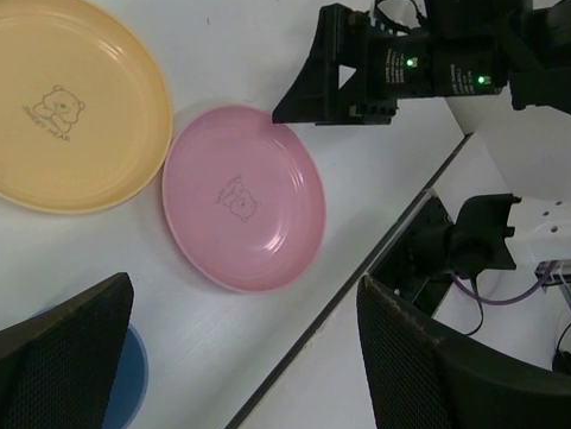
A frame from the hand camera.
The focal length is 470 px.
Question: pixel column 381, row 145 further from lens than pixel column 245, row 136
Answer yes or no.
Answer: yes

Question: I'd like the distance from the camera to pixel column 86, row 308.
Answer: I'd estimate 0.11m.

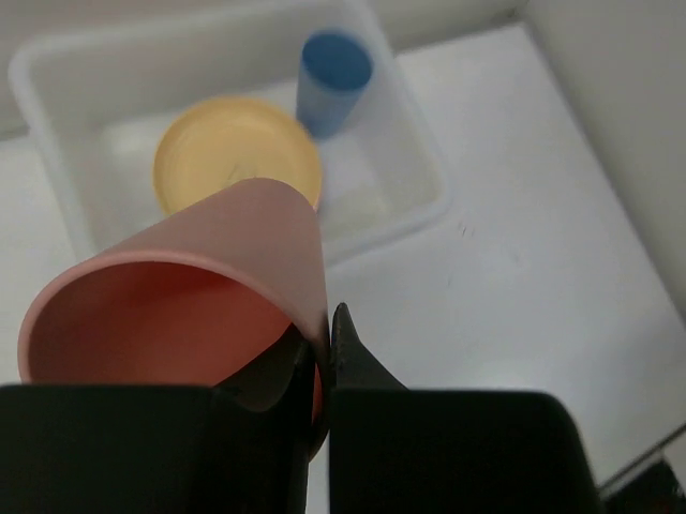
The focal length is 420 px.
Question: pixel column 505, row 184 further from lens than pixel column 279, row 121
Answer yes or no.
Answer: yes

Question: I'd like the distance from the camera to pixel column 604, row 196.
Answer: I'd estimate 0.69m.

